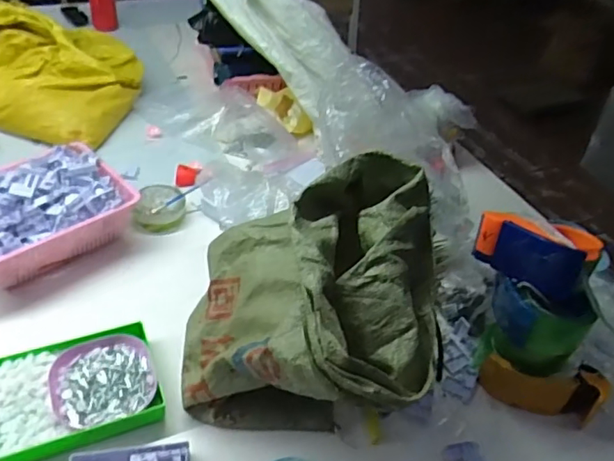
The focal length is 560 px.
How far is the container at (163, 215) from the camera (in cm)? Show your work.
Opposite edges: (134, 209), (185, 209)
True size ≈ 9.4 cm
Apparent size = 185 - 134 = 51 px
Depth = focal length * true size / apparent size = 560 * 9.4 / 51 = 103.2 cm
